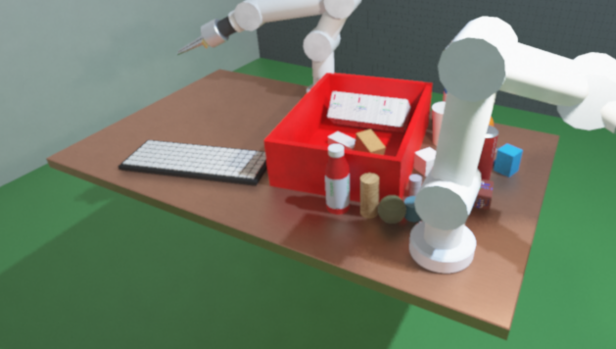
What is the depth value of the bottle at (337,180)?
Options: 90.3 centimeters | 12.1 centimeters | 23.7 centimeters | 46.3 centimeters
90.3 centimeters

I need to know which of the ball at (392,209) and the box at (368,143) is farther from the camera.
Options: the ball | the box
the box

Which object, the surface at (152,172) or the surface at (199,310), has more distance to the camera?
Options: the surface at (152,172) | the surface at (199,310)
the surface at (199,310)

